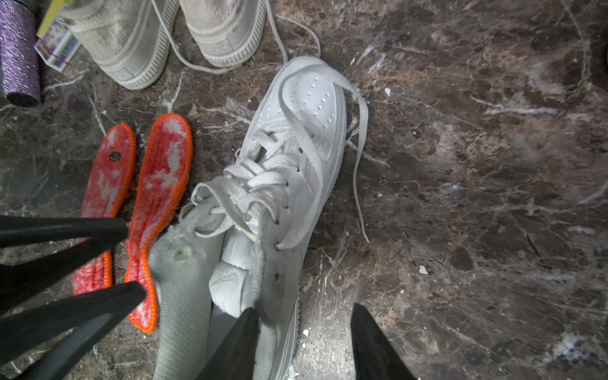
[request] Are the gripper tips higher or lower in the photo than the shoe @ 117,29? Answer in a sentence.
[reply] The gripper tips are lower in the photo.
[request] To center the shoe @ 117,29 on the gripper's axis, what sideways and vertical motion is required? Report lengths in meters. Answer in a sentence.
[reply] Shift 0.213 m left and 0.138 m up.
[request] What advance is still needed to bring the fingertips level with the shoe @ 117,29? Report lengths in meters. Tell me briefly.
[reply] Approx. 0.233 m.
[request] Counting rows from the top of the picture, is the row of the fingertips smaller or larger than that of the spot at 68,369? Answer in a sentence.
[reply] The row number is smaller for the fingertips.
